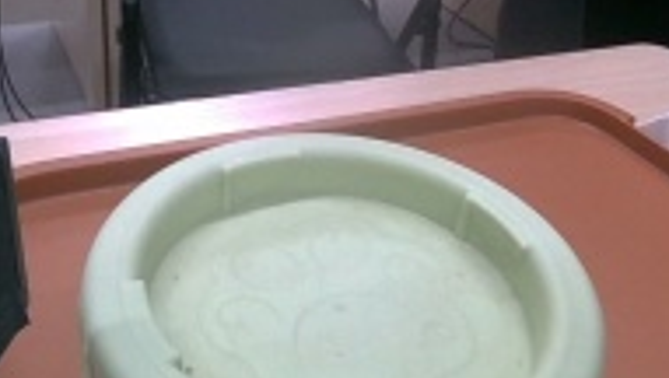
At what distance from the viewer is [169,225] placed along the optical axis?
0.434 feet

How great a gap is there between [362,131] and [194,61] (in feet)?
2.387

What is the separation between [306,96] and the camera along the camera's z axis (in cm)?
50.5

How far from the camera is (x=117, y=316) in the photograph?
0.108 meters

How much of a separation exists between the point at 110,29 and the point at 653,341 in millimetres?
1466

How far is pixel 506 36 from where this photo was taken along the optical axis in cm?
156.2

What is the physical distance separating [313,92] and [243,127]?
0.068m

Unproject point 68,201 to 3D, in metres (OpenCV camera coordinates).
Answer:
(-0.085, 0.004, 0.241)

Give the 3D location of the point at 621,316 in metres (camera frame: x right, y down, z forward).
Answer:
(0.083, 0.037, 0.227)

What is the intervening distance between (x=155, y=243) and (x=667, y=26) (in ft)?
5.078

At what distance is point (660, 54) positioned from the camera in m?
0.632

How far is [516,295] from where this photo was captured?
131mm

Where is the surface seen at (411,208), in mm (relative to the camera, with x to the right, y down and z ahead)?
(15, 3, 148)

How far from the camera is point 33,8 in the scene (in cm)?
144.2

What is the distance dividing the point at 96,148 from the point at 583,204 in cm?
27.6

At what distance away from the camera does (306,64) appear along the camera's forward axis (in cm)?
100.4

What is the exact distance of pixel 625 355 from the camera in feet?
0.702
